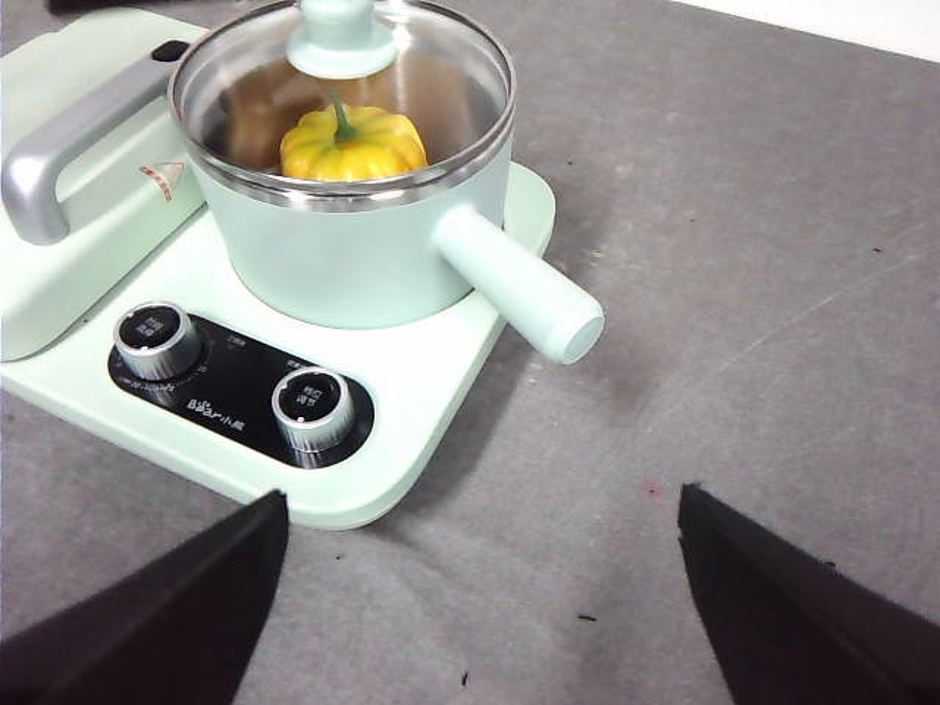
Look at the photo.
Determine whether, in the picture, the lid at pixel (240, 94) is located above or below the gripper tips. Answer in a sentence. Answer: The lid at pixel (240, 94) appears above the gripper tips in the picture.
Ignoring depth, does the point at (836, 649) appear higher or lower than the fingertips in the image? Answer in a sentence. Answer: In the image, the point at (836, 649) appears lower than the fingertips.
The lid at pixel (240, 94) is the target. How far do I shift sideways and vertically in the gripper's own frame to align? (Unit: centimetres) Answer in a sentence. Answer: In the end effector's frame, pointing the fingers straight at the lid at pixel (240, 94) calls for a shift of 12.5 cm to the left and 7.1 cm up.
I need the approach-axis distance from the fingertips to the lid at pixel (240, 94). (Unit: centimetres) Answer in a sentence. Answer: The gripper's remaining advance to be level with the lid at pixel (240, 94) is 26.4 cm.
